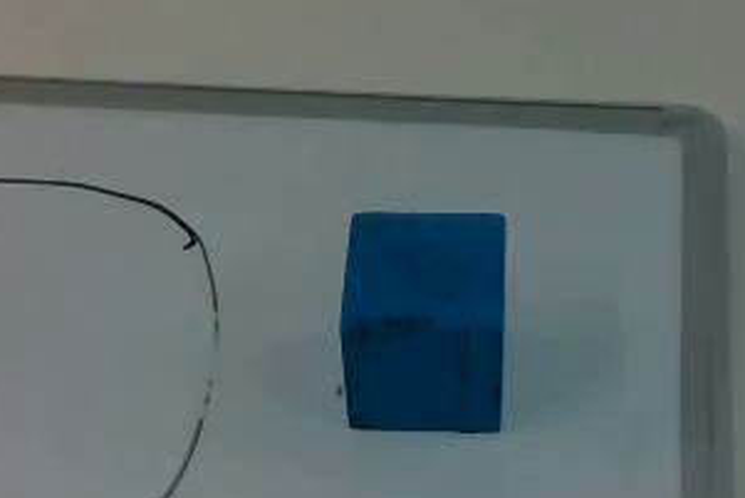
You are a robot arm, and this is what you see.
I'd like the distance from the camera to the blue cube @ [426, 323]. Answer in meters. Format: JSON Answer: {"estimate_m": 0.438}
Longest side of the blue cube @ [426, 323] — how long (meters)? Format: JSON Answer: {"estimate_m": 0.067}
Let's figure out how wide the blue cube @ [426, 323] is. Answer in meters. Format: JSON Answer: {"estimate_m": 0.048}
